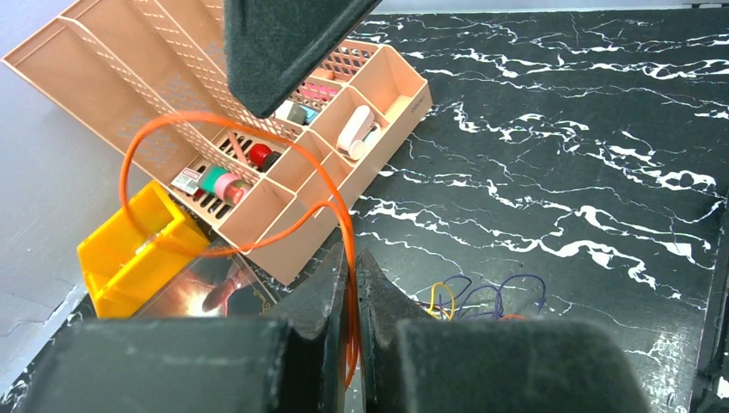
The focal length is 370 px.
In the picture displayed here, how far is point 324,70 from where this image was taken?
631 millimetres

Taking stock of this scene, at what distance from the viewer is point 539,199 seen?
0.400 metres

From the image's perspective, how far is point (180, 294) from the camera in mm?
481

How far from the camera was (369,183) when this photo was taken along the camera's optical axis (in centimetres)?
49.2

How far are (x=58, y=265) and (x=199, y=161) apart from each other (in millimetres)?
262

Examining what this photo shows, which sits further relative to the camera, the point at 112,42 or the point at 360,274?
the point at 112,42

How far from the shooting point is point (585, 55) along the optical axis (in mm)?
486

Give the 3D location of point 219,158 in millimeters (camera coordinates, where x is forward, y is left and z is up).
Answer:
(545, 203, 75)

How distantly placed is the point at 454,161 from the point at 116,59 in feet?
1.396

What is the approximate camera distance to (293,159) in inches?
18.06

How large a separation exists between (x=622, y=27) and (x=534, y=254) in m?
0.360

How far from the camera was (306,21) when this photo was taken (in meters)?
0.088

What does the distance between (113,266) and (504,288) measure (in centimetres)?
53.7

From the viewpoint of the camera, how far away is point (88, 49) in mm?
467

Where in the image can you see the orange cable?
[341, 226]

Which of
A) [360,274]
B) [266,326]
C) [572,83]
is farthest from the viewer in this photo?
[572,83]

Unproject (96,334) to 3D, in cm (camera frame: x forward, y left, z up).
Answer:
(3.3, 2.3, -1.1)

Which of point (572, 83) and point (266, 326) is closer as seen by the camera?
point (266, 326)
